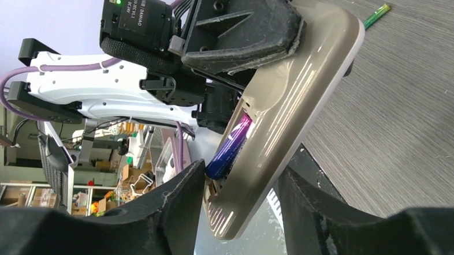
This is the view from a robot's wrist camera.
<question>The purple battery at (220, 164) closer than 40 mm to the fingertips? Answer yes or no.</question>
<answer>yes</answer>
<question>Ignoring left-right and up-down, how far ahead of the fingers along the tool axis is the green battery at (376, 17)?</question>
<answer>262 mm</answer>
